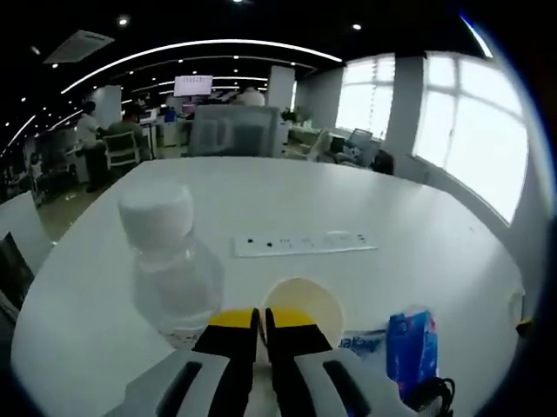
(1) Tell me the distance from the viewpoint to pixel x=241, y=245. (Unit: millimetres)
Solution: 301 millimetres from the camera.
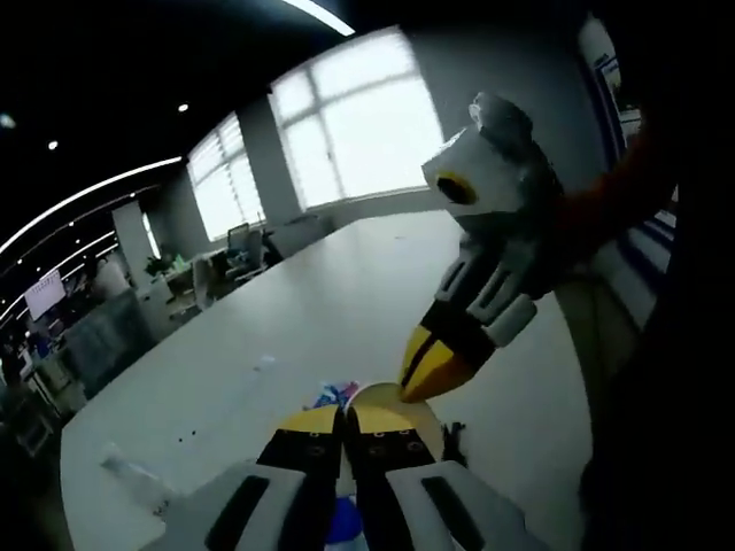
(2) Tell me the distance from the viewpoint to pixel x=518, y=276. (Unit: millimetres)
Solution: 113 millimetres from the camera.
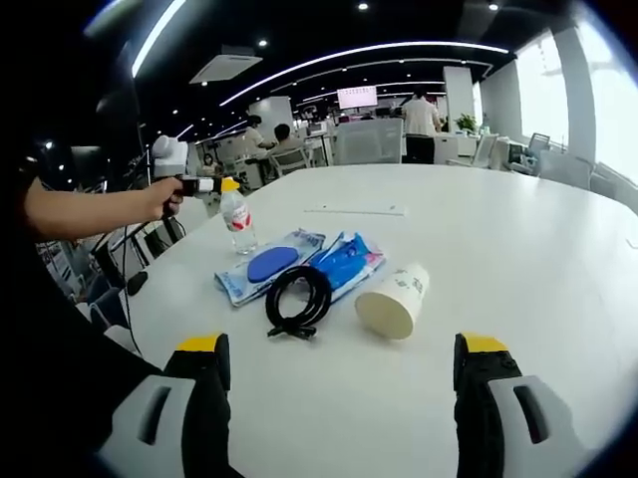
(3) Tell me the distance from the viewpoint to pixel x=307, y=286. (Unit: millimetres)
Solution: 371 millimetres from the camera.
